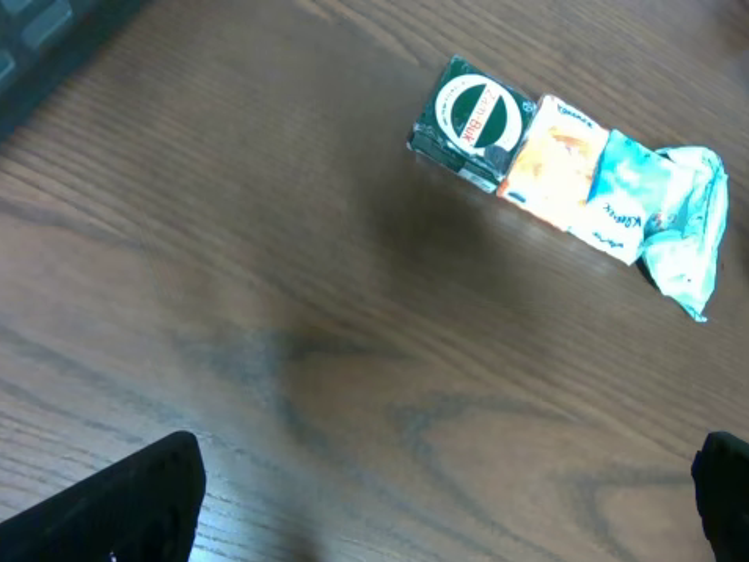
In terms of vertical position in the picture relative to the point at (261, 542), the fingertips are further up.
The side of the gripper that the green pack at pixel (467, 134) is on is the right.
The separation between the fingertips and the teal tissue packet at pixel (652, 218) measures 27.1 centimetres.
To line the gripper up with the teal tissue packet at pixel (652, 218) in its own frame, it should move 13.1 centimetres to the right and 3.3 centimetres down.
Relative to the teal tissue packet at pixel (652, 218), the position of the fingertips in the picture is lower.
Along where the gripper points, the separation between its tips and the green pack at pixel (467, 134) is 24.1 centimetres.
